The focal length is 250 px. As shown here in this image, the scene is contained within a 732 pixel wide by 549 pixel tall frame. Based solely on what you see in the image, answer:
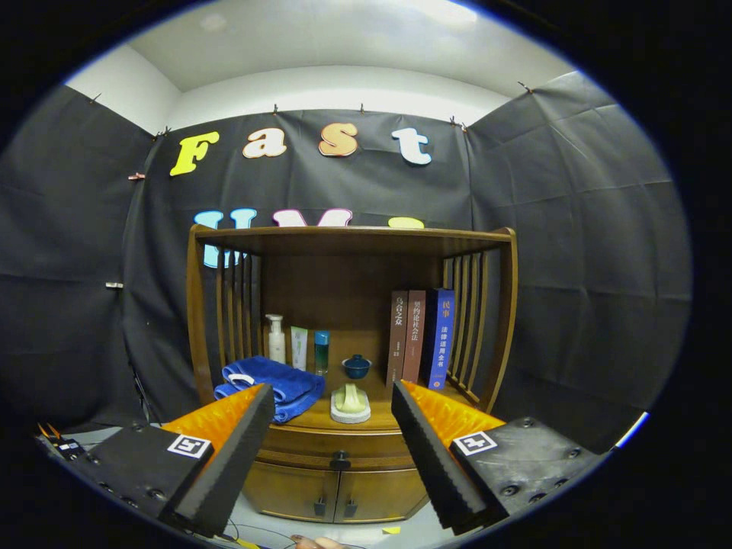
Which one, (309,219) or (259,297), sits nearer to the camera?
(259,297)

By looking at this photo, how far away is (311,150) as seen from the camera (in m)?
1.10

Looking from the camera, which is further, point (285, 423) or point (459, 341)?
point (459, 341)

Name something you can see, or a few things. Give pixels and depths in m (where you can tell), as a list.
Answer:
- bottles (297, 348): 0.599 m
- cabinet (347, 335): 0.701 m
- little blue bowl (356, 367): 0.574 m
- countertop (374, 415): 0.405 m
- folded blue towel (275, 386)

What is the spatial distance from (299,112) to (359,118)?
348mm

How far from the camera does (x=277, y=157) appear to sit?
1073mm

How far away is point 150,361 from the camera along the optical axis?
0.90 m

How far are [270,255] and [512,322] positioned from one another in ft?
2.07

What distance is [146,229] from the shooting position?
0.92 m

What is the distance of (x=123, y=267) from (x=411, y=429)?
1492 millimetres

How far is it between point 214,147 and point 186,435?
1.51 meters

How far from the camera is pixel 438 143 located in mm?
1200

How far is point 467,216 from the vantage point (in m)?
1.19

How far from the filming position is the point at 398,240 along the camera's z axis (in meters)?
0.43

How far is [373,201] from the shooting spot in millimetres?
1122

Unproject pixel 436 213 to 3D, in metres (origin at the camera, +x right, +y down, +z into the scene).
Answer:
(0.351, -0.339, 1.161)

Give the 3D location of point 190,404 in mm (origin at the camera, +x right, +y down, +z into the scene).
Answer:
(-972, 851, 964)

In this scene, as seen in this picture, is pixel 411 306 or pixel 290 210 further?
pixel 290 210
